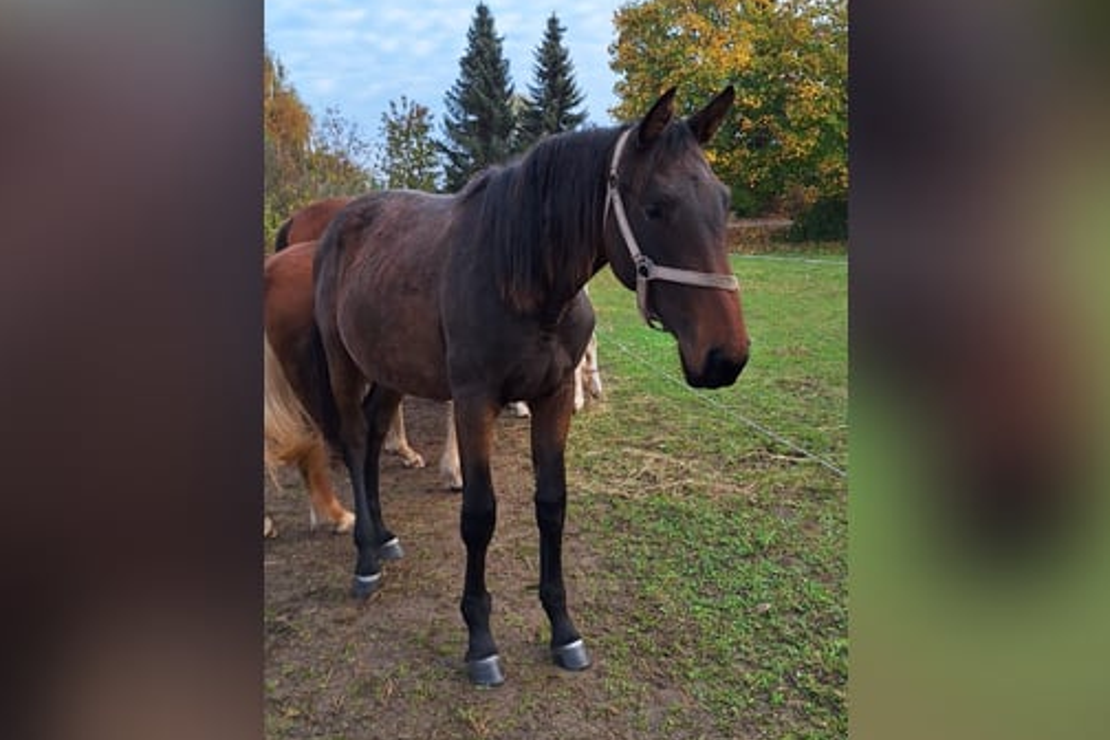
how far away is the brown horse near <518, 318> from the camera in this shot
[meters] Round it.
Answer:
approximately 2.7 metres
